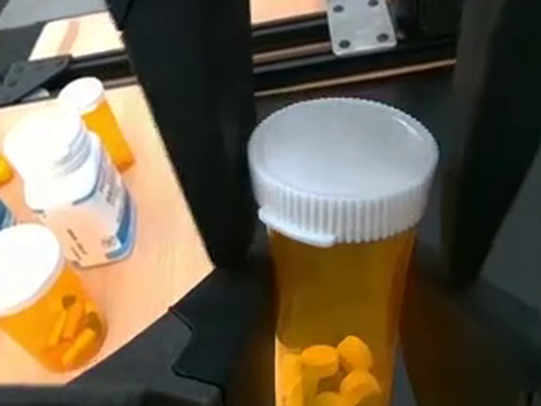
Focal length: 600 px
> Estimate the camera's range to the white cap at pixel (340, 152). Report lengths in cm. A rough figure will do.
The depth is 8cm.
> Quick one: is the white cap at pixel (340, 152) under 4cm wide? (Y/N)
Y
